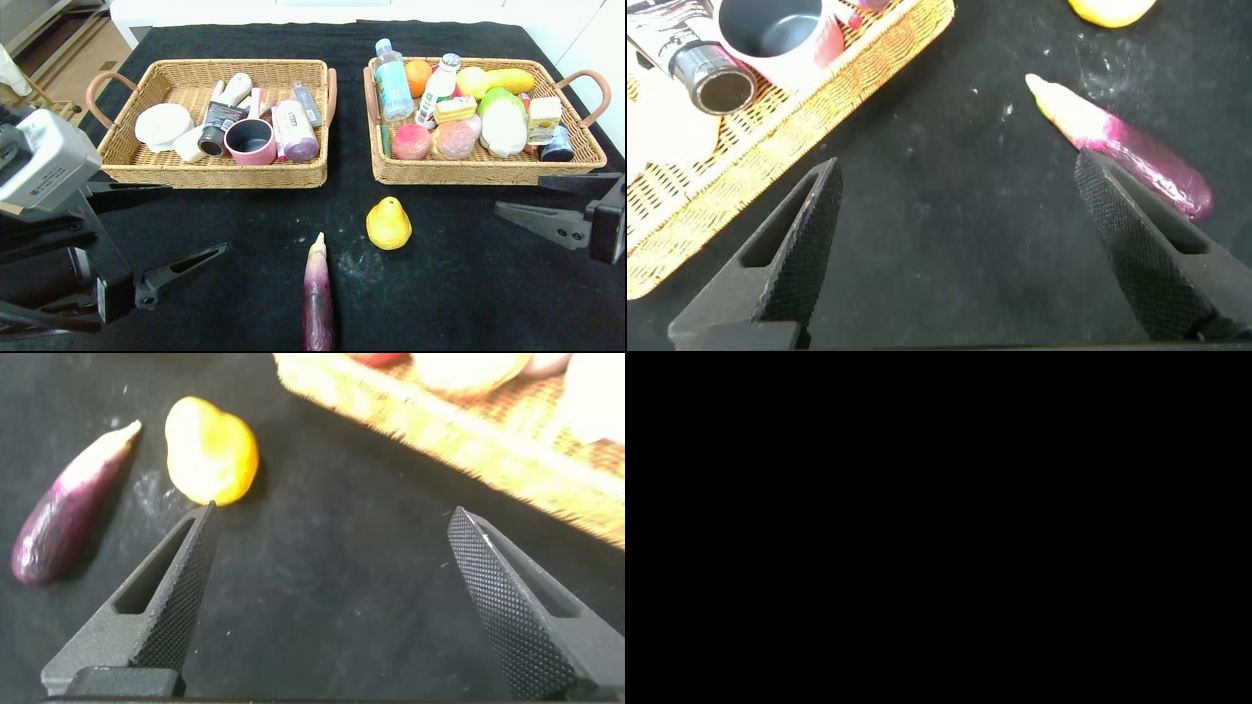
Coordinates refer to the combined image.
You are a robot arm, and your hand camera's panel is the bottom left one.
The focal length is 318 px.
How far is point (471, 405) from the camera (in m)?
0.25
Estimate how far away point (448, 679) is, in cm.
23.2
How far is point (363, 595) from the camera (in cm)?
25.2
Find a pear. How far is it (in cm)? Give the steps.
Location: (212, 451)
Opposite edges: (167, 451), (257, 451)
Span in pixels = 257 − 167 = 90 px
Physical span ≈ 6.9 cm
Depth = focal length × physical span ÷ span in pixels = 318 × 6.9 ÷ 90 = 24.4 cm
